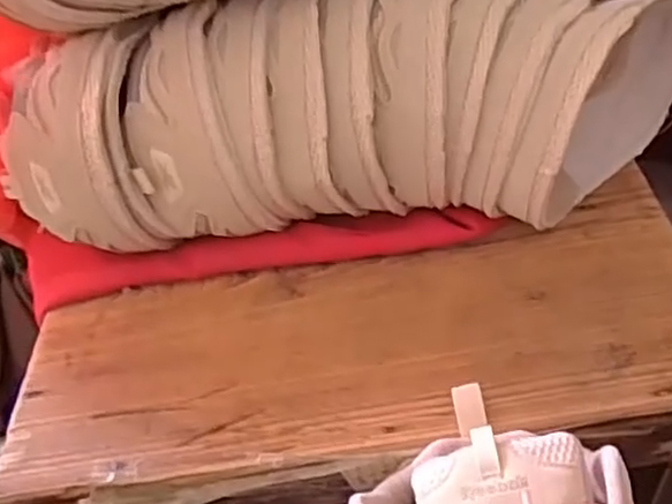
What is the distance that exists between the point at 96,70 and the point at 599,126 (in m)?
0.330

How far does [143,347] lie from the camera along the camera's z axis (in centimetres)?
47.3

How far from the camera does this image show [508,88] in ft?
1.343

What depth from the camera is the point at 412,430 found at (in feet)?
1.347

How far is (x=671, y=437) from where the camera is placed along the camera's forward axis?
424 millimetres

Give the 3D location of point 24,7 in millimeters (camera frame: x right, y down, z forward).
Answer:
(-176, -140, 436)

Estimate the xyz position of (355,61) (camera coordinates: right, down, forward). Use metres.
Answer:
(0.012, -0.109, 0.420)

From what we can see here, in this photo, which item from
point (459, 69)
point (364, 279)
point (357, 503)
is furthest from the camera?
point (364, 279)

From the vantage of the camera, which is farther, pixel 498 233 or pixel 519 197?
pixel 498 233

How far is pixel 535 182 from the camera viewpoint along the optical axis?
42.4cm

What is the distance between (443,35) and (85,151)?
215mm

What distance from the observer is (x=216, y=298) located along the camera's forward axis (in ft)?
1.602

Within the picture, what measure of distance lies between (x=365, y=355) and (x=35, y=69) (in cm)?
26.4

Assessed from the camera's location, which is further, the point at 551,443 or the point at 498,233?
the point at 498,233

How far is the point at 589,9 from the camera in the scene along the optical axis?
1.368ft

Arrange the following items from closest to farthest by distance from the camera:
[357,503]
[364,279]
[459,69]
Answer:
[357,503] → [459,69] → [364,279]

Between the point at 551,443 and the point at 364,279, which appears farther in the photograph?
the point at 364,279

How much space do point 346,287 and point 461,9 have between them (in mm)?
182

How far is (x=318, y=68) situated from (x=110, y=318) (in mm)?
210

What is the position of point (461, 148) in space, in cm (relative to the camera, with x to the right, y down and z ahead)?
(7.5, -6.1, 42.9)

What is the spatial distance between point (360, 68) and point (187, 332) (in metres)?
0.196

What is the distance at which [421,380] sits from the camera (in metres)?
0.426

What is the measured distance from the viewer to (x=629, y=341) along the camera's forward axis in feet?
1.387
